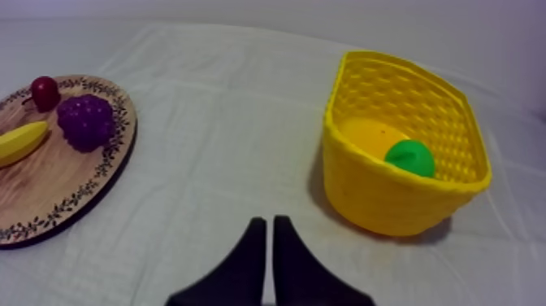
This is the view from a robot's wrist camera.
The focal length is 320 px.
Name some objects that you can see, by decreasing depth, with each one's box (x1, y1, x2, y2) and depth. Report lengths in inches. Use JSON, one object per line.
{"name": "red toy cherry", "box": [31, 76, 61, 112], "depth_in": 13.7}
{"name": "green toy fruit", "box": [384, 140, 435, 177], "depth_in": 12.7}
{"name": "purple toy grapes", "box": [57, 94, 115, 152], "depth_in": 11.6}
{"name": "yellow toy banana", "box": [0, 121, 48, 168], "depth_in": 10.9}
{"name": "round wooden plate", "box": [0, 75, 136, 247], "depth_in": 10.5}
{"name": "yellow basket", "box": [323, 51, 492, 236], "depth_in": 10.1}

